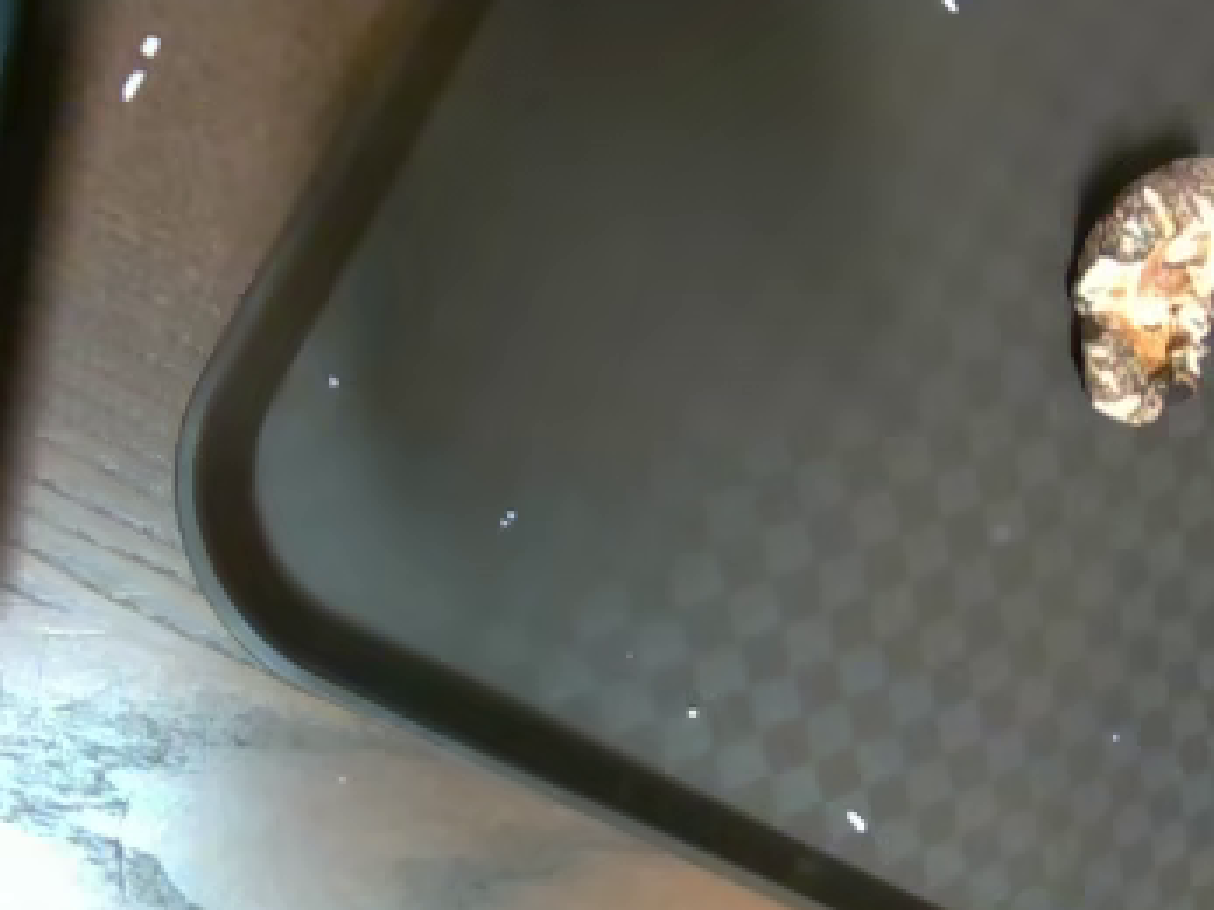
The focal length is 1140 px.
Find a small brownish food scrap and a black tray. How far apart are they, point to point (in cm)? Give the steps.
Small brownish food scrap: pixel (1149, 264), depth ~ 27.9 cm
Black tray: pixel (669, 495), depth ~ 27.1 cm
Gap in the image plane ~ 13.2 cm
Depth gap = 27.9 - 27.1 = 0.8 cm
Distance = sqrt(gap in the image plane**2 + depth gap**2) = sqrt(13.2**2 + 0.8**2) = 13.2 cm
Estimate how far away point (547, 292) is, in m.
0.253
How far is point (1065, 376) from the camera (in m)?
0.299
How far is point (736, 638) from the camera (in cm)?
28.4
